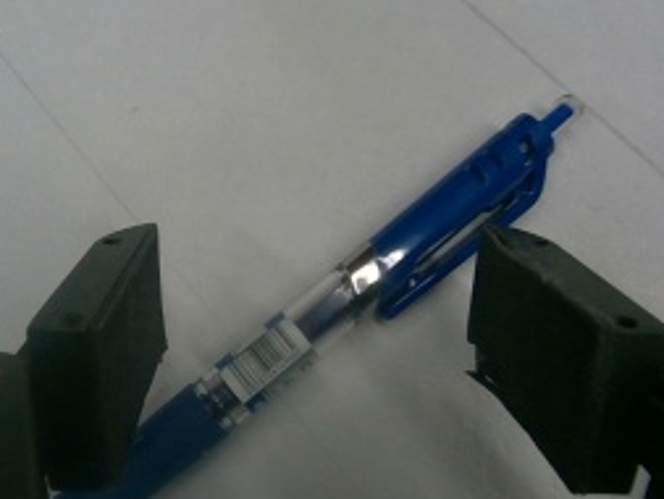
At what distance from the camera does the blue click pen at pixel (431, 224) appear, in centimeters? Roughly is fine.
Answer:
approx. 11 centimeters
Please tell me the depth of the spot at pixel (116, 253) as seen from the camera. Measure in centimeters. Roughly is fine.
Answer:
approx. 8 centimeters
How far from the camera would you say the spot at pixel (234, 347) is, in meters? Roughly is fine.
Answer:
approx. 0.11 meters
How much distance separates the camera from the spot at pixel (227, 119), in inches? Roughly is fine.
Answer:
approx. 5 inches
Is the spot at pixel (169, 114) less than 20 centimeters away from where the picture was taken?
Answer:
yes
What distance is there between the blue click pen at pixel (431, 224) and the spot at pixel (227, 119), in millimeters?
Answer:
approx. 50 millimeters
